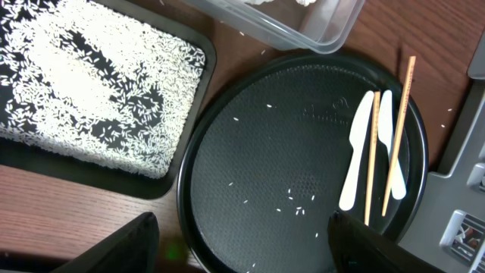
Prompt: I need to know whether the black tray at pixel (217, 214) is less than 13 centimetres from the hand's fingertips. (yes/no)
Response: no

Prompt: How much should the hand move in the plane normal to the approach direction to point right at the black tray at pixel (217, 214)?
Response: left 3.5 centimetres and down 16.6 centimetres

